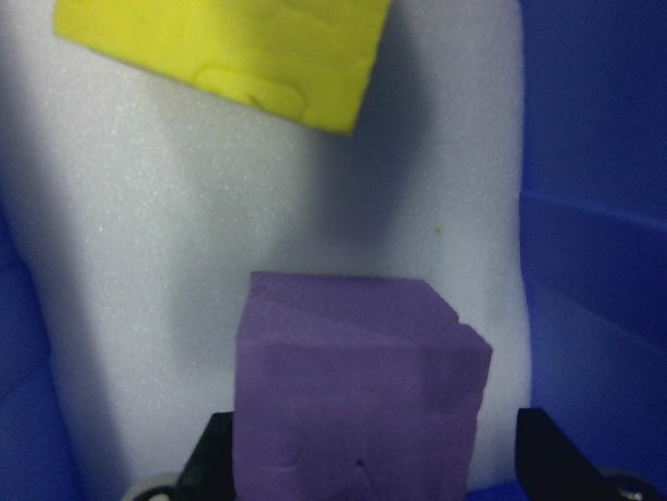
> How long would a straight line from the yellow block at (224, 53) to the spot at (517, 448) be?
5.2 in
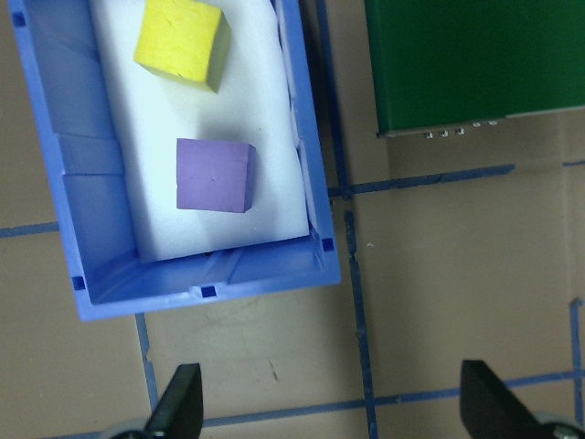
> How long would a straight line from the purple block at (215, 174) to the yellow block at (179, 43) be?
4.3 in
